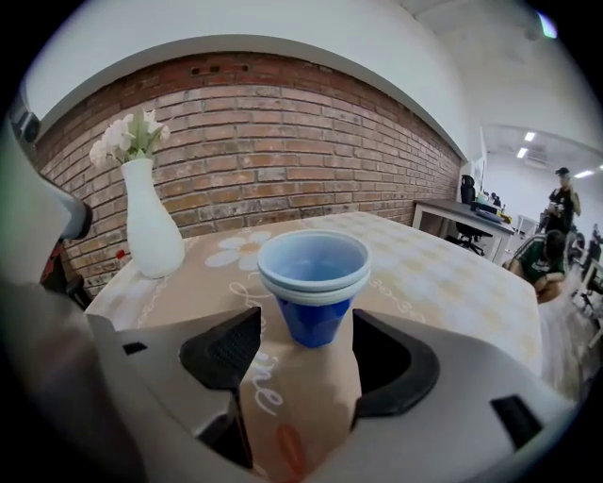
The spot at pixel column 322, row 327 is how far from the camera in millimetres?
88 mm

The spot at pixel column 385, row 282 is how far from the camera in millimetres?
172 mm

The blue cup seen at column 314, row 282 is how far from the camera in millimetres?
68 mm

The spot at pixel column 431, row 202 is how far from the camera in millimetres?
964 mm

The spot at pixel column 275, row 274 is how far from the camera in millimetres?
76 mm

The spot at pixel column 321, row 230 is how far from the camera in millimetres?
120 mm

